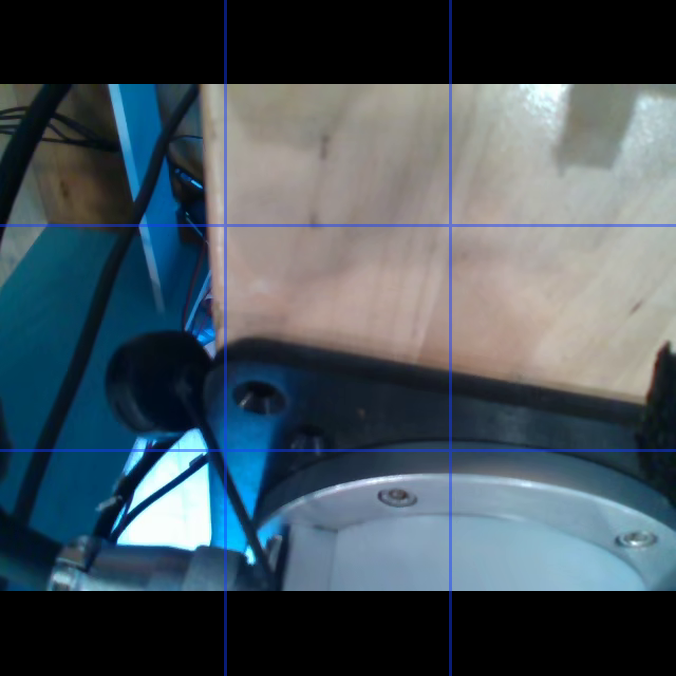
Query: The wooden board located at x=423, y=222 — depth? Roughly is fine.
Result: Approximately 10 cm.
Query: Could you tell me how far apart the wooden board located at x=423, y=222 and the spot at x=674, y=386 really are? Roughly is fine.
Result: Approximately 6 cm.
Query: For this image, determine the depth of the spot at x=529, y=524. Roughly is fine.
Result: Approximately 14 cm.
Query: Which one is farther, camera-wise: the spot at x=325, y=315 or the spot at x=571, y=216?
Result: The spot at x=325, y=315.
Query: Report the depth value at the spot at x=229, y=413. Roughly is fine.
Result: Approximately 13 cm.
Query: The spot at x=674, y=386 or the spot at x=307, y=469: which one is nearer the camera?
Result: The spot at x=674, y=386.
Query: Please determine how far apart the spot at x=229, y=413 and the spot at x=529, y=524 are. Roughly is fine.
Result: Approximately 7 cm.
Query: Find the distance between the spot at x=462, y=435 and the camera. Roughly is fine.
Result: Approximately 13 cm.
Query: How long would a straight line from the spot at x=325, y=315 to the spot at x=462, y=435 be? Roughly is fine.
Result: Approximately 4 cm.
